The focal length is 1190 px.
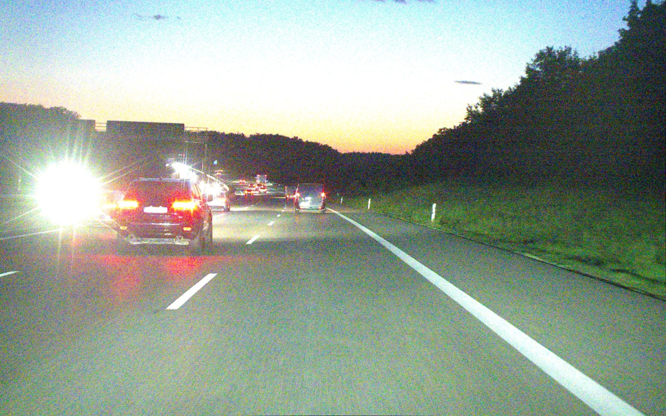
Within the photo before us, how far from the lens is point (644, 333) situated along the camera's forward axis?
12973mm

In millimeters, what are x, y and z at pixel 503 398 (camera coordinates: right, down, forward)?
(1291, 1448, 8894)

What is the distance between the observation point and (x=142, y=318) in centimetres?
1377

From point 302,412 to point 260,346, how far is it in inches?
138

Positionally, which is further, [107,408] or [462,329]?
[462,329]

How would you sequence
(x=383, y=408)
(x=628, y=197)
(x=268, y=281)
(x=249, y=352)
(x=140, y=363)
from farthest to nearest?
(x=628, y=197)
(x=268, y=281)
(x=249, y=352)
(x=140, y=363)
(x=383, y=408)

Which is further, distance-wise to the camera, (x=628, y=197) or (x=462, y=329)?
(x=628, y=197)

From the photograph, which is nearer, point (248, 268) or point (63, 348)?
point (63, 348)

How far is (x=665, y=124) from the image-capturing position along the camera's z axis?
4355 cm

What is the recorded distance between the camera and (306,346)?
11.6 m

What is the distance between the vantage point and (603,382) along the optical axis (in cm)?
957

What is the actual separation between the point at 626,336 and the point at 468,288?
19.4ft

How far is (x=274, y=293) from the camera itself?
17.3 meters

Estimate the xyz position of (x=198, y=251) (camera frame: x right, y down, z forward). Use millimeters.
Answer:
(-2785, 1000, 25089)

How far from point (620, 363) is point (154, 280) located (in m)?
10.0

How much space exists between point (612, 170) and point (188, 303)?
125 feet

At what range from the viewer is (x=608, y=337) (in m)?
12.5

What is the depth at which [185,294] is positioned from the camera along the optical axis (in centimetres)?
1690

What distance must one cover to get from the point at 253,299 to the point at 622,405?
8.44 m

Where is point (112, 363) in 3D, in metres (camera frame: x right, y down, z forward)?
(-1.91, 1.39, 10.37)

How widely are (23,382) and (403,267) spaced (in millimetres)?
14514

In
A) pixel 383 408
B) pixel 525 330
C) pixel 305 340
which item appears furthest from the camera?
pixel 525 330

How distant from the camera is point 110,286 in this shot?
58.9 feet
